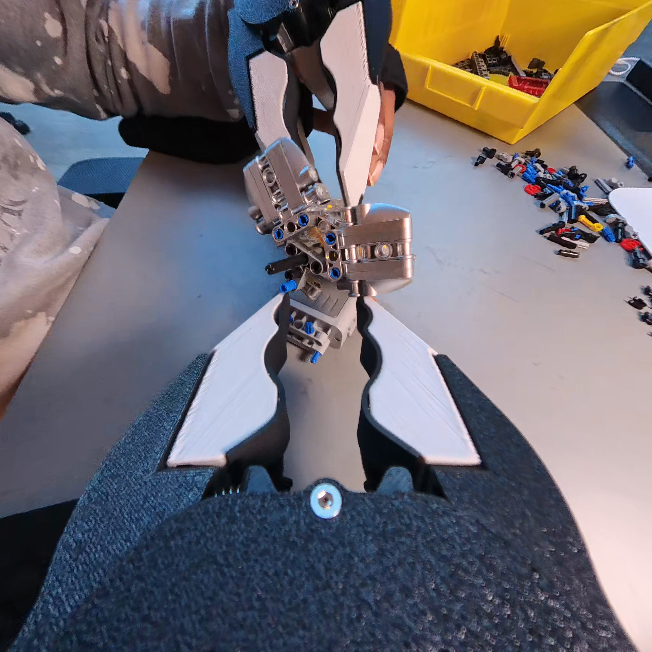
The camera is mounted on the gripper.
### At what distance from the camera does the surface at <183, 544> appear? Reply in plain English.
46 millimeters or so.

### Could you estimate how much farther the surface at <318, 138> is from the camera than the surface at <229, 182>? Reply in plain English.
The surface at <318, 138> is farther by 47 millimeters.

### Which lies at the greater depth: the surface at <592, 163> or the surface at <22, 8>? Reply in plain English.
The surface at <592, 163>.

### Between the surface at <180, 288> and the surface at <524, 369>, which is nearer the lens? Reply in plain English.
The surface at <524, 369>, I think.

